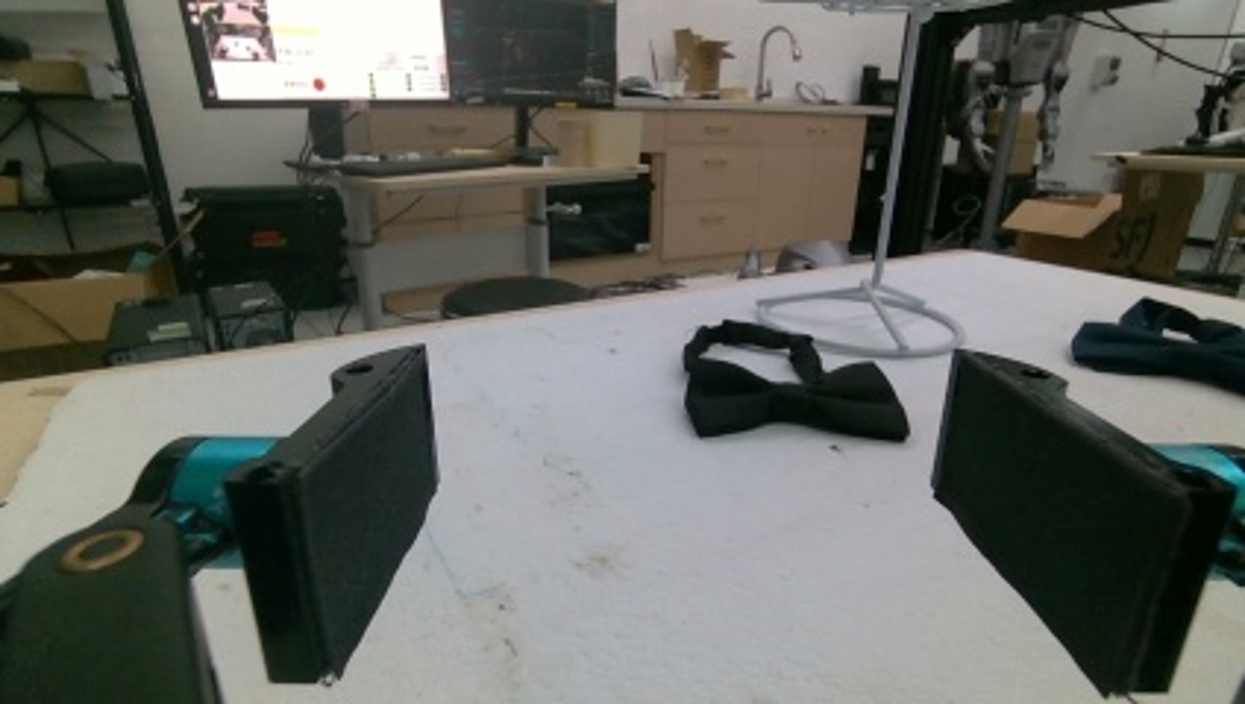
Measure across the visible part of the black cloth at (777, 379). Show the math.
Physical span ≈ 9.5 cm
Opposite edges: (687, 377), (887, 383)
Span in pixels = √((887 − 687)² + (383 − 377)²) = 200 px
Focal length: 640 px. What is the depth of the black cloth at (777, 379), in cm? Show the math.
Depth = focal length × physical span ÷ span in pixels = 640 × 9.5 ÷ 200 = 30.4 cm
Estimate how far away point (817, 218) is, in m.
3.355
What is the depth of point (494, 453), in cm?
27.2
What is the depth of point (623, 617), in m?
0.184
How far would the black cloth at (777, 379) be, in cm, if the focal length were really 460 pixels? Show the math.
Depth = focal length × physical span ÷ span in pixels = 460 × 9.5 ÷ 200 = 21.9 cm
